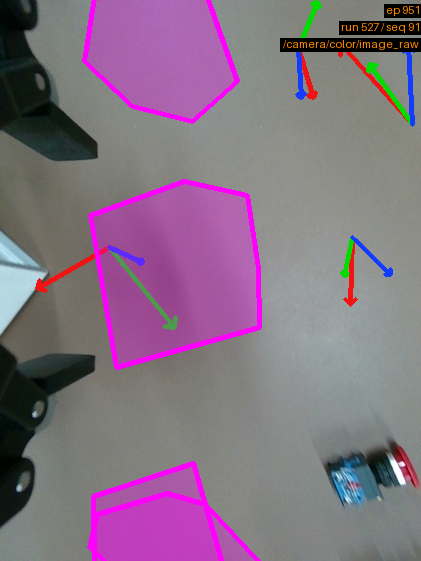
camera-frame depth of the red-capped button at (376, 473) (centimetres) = 33.8
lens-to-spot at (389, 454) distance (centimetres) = 34.2
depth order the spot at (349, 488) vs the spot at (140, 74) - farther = spot at (140, 74)
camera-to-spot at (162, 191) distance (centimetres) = 43.2
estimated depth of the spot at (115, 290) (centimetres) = 43.3
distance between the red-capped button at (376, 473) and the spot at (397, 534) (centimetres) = 7.6
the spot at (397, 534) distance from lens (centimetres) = 35.0
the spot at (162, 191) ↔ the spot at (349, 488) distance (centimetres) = 39.1
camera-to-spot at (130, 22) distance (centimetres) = 46.2
